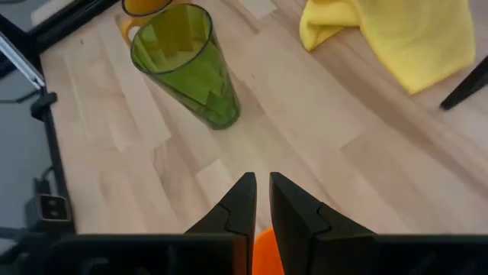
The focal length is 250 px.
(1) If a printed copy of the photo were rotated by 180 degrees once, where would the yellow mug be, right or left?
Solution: right
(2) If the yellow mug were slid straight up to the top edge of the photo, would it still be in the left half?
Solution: yes
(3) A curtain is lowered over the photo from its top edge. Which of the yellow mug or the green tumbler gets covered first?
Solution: the yellow mug
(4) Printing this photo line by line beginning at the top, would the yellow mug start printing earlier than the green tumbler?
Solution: yes
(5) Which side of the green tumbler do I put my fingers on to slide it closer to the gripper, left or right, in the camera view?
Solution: left
